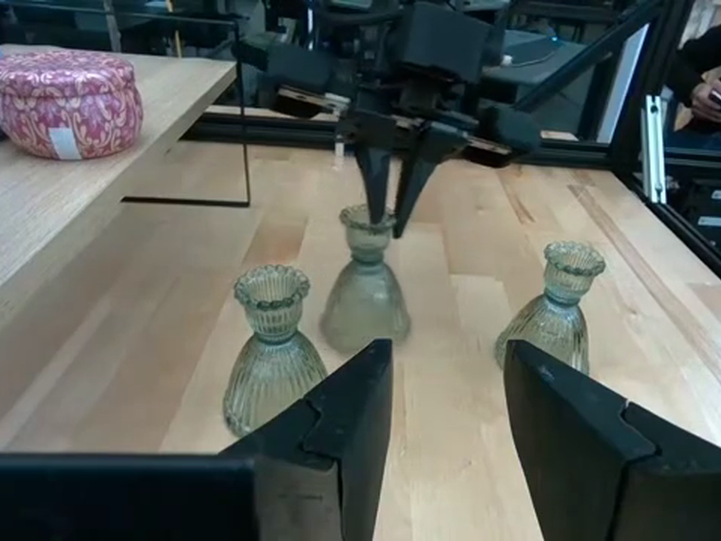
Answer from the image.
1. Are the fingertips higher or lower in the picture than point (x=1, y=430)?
higher
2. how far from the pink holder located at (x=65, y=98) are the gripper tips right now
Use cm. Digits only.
22.1
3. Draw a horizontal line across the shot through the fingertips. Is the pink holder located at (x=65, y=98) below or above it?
above
